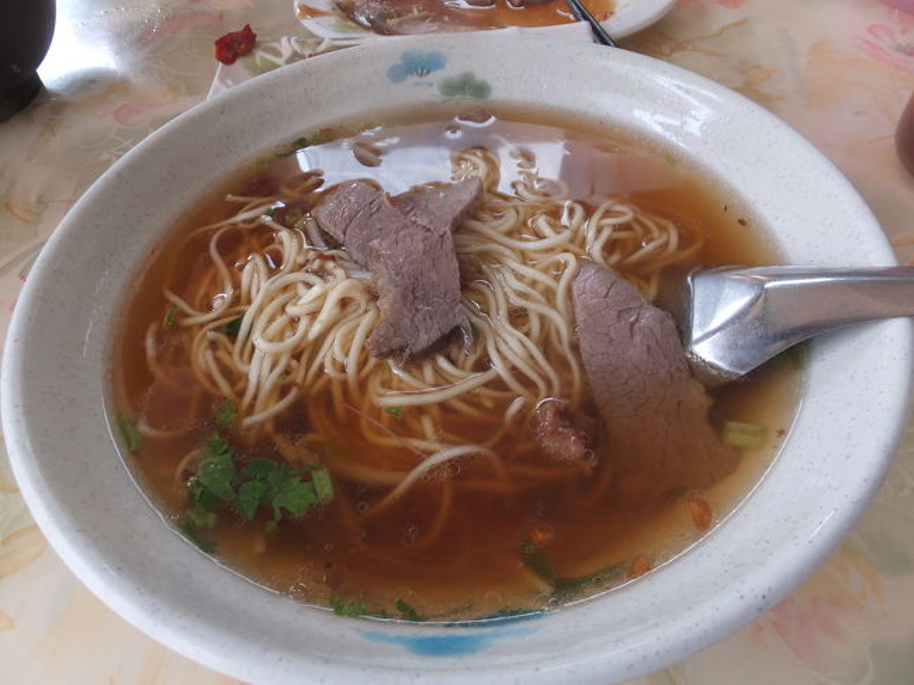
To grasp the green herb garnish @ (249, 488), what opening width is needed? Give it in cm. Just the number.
2.7

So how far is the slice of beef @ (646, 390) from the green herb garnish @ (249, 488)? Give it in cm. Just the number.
9.7

